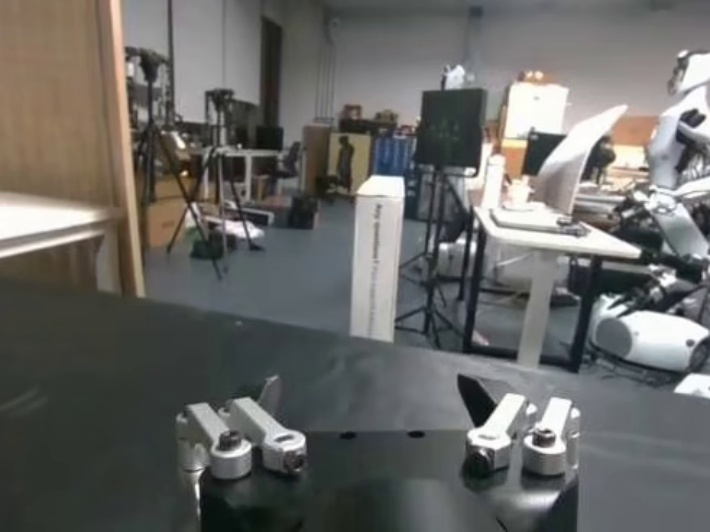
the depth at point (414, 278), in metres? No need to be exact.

3.7 metres

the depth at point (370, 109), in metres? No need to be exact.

7.1 metres

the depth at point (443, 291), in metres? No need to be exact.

3.4 metres

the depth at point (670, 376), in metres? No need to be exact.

2.4 metres

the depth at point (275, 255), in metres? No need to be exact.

4.0 metres

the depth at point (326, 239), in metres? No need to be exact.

4.7 metres

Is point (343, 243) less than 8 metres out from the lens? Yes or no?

yes

